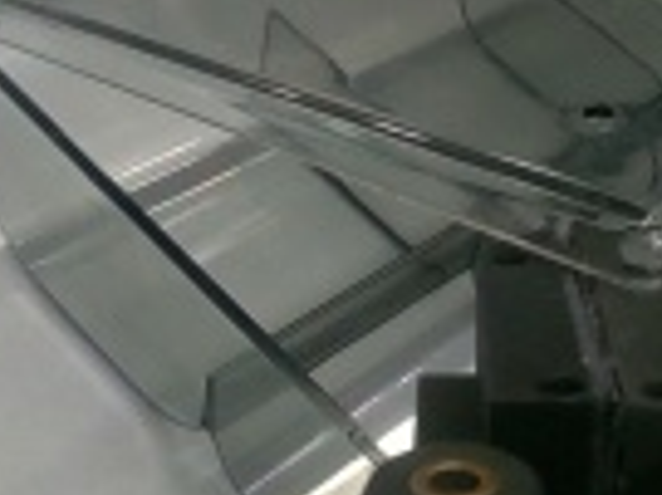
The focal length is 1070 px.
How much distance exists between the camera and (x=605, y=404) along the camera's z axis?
81mm

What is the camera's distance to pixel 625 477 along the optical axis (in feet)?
0.259

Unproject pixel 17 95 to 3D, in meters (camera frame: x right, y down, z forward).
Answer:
(-0.044, -0.021, 0.164)

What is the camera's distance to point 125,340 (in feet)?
0.577

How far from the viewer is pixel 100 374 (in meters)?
0.187

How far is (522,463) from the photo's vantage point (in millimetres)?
82

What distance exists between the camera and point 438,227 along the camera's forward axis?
0.216 metres

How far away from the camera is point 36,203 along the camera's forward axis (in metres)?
0.176

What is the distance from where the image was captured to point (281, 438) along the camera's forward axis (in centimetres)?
15.2

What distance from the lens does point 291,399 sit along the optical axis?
5.49 inches

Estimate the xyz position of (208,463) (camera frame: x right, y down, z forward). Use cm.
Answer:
(-2.0, 3.6, 17.8)

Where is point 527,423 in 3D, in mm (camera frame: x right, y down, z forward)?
(15, 14, 82)
